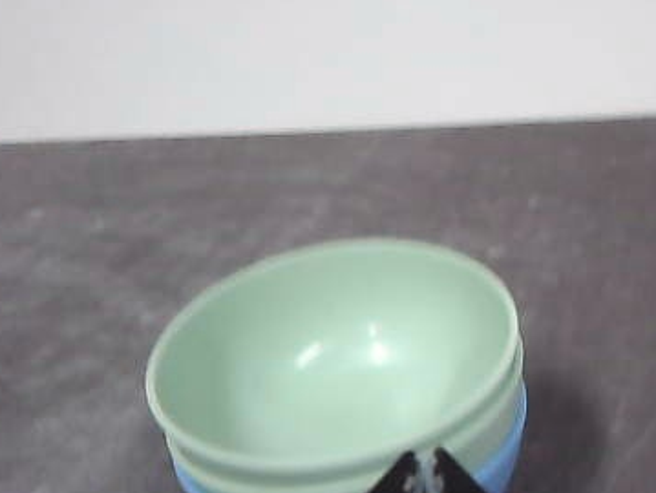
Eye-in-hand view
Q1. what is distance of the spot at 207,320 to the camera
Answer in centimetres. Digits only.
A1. 33.7

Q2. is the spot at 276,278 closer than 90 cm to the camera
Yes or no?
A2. Yes

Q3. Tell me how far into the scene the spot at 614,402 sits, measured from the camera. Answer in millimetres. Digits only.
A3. 372

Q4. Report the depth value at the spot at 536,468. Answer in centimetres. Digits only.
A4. 34.3

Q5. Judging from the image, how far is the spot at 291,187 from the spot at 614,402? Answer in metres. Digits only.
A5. 0.391

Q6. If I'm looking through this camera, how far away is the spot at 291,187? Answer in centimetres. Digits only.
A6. 70.5

